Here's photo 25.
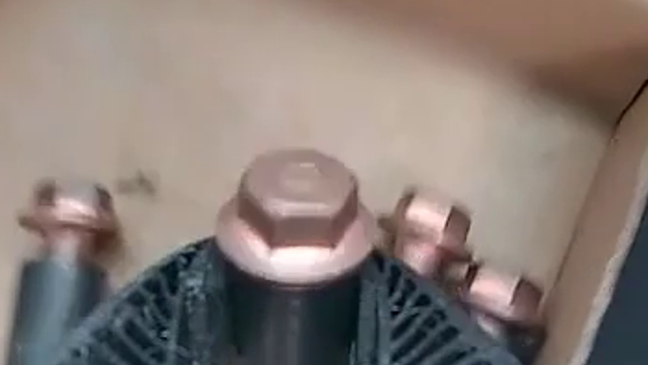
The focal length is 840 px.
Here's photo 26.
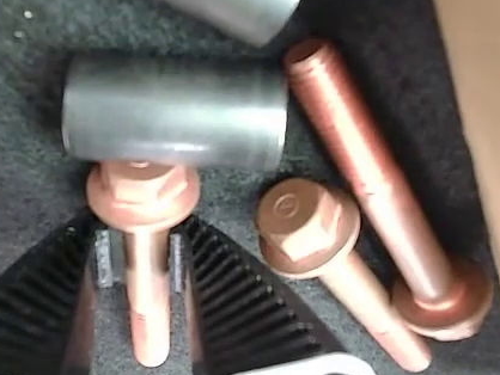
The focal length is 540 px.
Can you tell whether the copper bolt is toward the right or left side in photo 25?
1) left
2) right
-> 1
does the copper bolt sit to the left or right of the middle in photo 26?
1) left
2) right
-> 1
